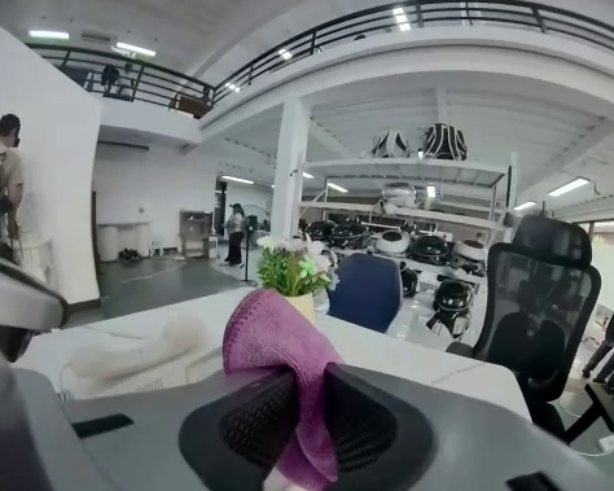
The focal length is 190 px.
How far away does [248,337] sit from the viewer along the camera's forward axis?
9.3 cm

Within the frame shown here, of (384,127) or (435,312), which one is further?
(384,127)

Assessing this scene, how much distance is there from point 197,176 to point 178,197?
2.427 feet

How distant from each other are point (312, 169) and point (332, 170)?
0.21 meters

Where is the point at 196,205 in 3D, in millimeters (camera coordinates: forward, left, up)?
(4756, 2873, 1085)

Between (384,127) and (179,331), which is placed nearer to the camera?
(179,331)

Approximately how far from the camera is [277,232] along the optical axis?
7.133ft

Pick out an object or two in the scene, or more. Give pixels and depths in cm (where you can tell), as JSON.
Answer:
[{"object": "cloth", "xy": [276, 340]}, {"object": "handset", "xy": [141, 356], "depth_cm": 20.1}]

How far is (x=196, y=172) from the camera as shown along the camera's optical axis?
4615 mm

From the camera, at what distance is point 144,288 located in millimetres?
2274

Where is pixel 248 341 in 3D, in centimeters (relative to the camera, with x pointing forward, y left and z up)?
(9.2, 3.1, -4.9)

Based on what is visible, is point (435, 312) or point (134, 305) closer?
point (435, 312)

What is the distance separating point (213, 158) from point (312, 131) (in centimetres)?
319.1

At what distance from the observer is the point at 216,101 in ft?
11.51

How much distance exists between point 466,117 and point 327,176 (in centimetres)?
195.7

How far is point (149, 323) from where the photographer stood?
0.32 metres

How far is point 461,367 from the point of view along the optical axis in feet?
0.80

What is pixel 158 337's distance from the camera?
278 mm
